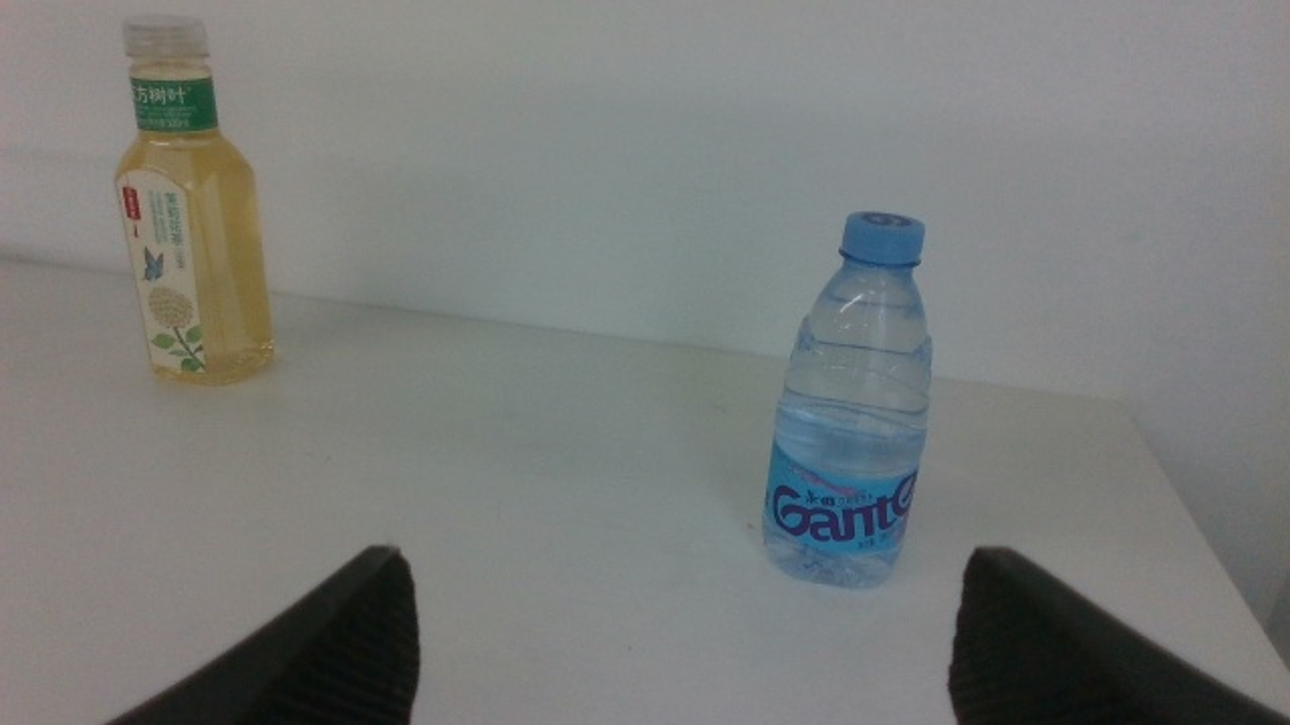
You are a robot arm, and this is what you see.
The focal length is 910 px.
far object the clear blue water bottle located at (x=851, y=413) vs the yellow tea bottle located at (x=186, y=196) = yellow tea bottle
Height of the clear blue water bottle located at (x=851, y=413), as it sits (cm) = 16.6
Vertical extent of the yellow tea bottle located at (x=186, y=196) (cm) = 20.0
